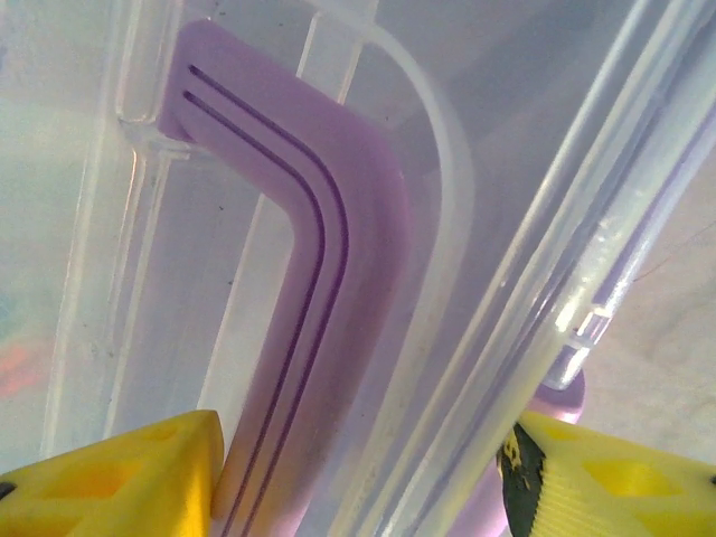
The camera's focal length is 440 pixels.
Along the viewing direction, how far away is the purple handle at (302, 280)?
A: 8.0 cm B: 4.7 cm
A
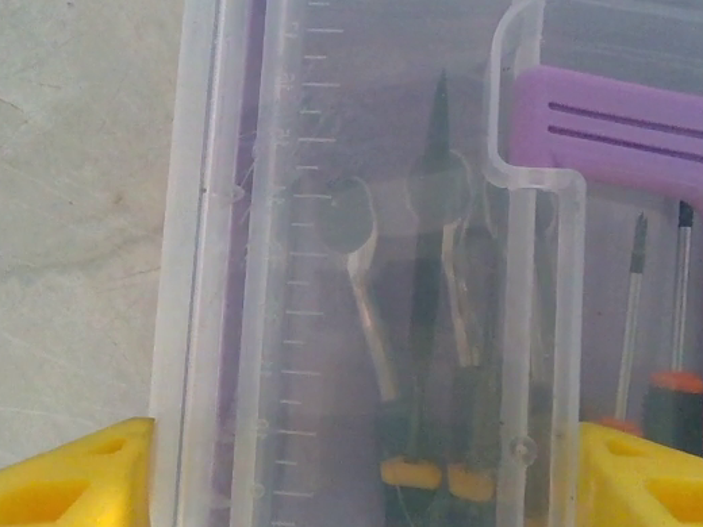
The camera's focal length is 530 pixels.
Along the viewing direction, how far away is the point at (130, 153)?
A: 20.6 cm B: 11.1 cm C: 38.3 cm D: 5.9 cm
A
